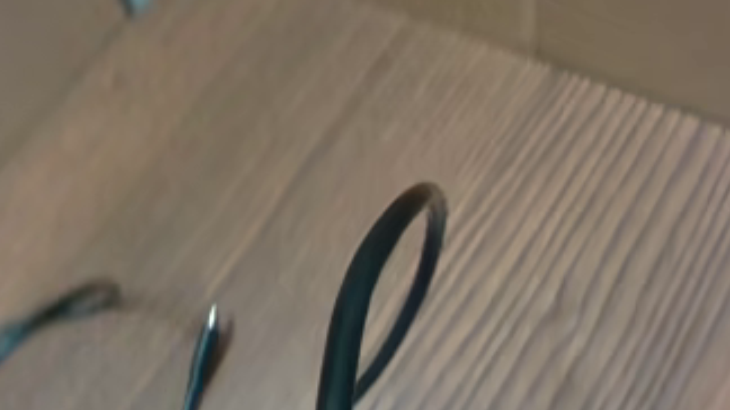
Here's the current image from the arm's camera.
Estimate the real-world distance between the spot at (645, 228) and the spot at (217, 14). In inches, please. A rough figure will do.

11 inches

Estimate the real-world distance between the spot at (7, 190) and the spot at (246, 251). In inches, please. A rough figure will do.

6 inches

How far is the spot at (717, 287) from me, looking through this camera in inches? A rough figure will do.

12 inches

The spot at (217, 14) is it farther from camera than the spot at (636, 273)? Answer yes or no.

Yes

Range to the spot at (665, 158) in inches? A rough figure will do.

13 inches

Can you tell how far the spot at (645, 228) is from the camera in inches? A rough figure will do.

13 inches

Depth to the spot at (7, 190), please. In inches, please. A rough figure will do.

16 inches

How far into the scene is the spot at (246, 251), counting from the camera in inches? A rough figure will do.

14 inches

